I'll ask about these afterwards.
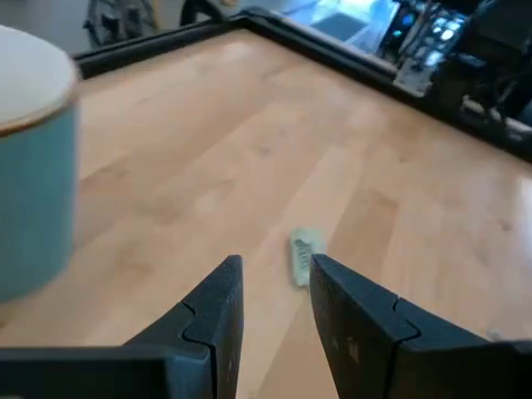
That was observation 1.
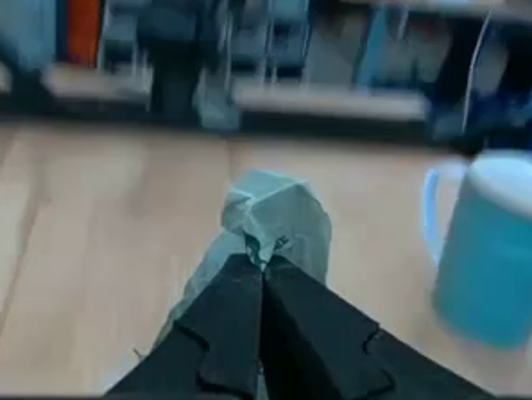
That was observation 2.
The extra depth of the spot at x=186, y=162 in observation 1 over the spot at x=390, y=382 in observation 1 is 26.0cm.
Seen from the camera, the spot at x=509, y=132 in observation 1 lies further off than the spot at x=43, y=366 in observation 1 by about 55.1cm.
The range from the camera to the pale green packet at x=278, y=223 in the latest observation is 11.1cm.
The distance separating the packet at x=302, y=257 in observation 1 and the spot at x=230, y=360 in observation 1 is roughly 20.5cm.
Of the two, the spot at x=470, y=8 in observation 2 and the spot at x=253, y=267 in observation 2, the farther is the spot at x=470, y=8 in observation 2.
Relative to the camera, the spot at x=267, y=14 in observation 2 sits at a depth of 221.9cm.
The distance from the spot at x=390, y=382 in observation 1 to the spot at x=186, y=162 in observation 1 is 28.3cm.
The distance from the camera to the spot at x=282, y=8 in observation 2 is 219.8cm.
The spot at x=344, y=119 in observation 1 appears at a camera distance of 48.6cm.
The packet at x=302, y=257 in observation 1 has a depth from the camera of 27.8cm.
